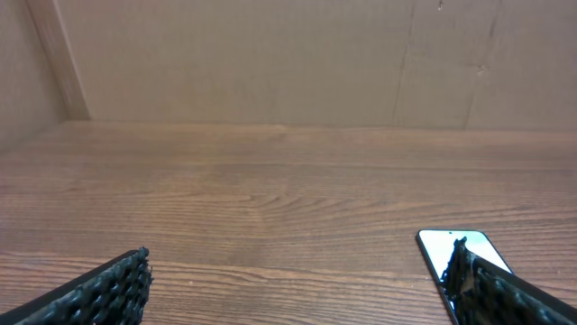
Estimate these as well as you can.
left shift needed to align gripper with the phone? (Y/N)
N

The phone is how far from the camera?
Approx. 32.1 cm

